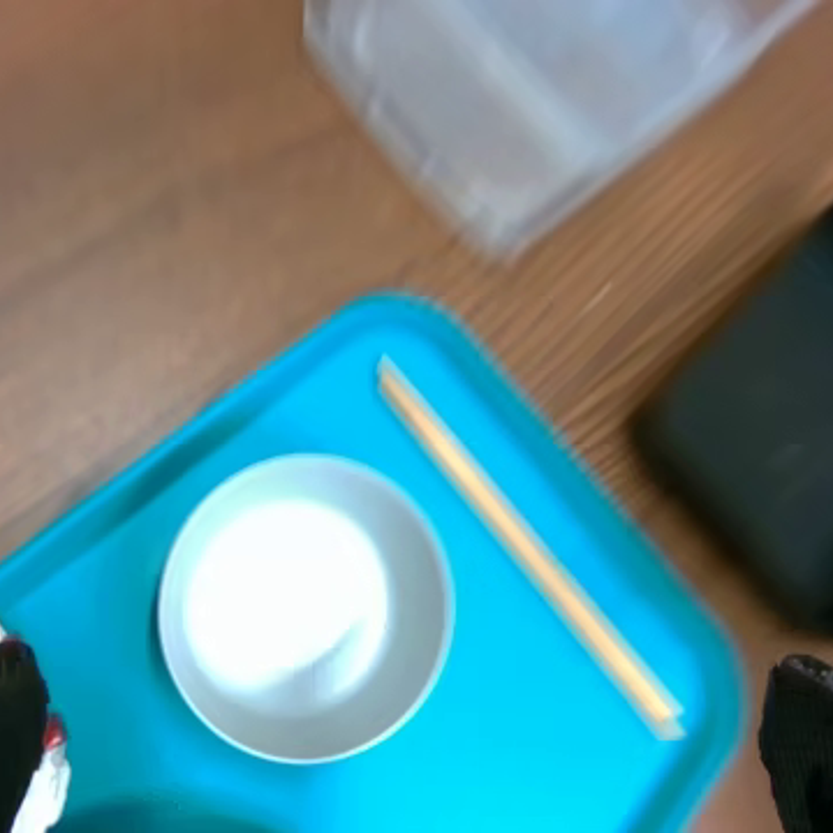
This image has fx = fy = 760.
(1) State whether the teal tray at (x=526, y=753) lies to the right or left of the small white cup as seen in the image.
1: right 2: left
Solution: 1
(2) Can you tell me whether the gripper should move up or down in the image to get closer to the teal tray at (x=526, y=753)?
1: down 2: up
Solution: 1
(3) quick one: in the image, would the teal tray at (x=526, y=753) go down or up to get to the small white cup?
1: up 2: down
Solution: 1
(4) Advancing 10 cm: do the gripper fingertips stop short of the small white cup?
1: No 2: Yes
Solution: 2
